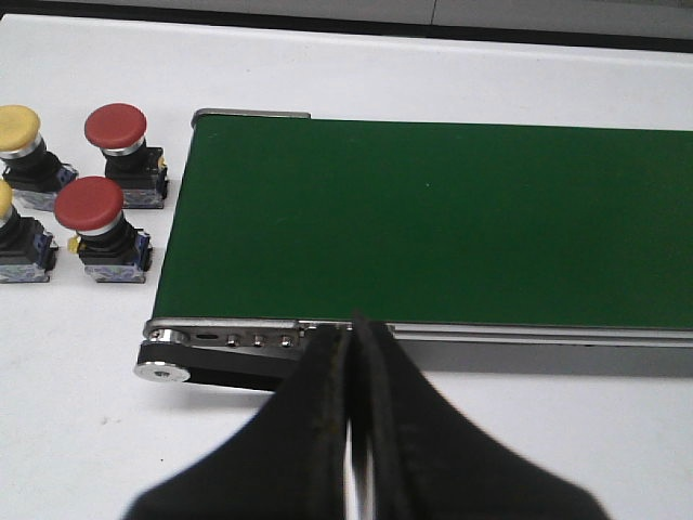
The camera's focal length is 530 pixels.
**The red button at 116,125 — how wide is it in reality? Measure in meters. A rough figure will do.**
I'd estimate 0.04m.

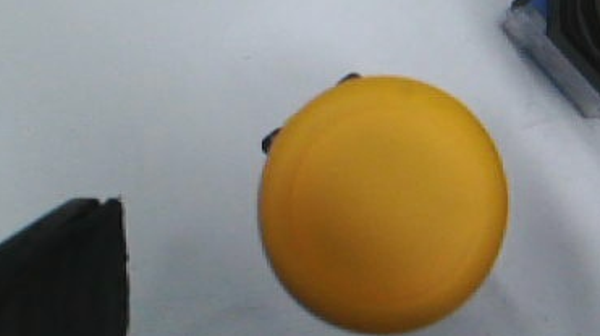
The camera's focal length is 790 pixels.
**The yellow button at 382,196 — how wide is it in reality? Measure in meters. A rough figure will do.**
I'd estimate 0.04m.

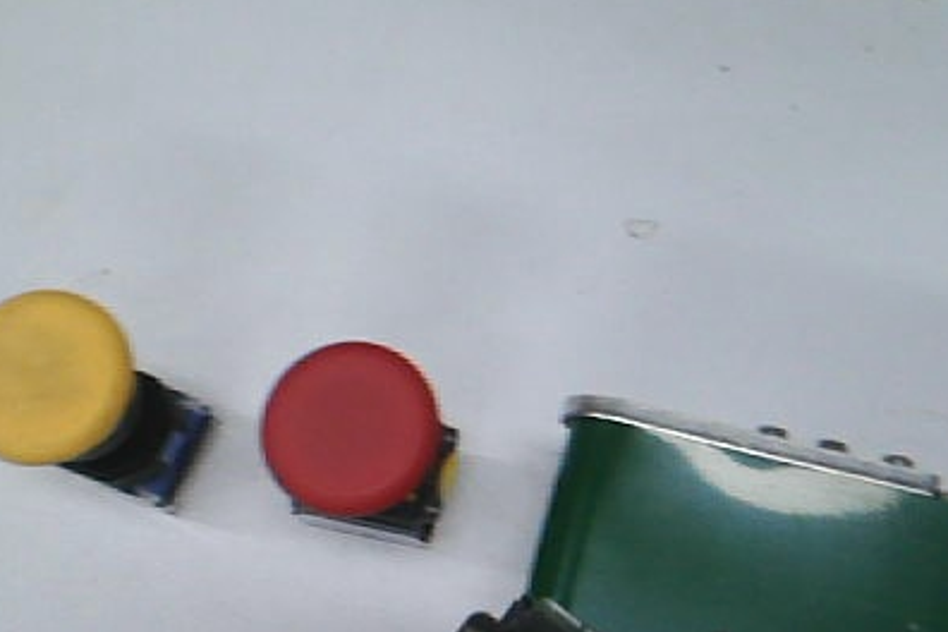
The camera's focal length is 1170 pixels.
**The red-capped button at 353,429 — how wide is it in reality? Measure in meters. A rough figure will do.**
I'd estimate 0.04m.

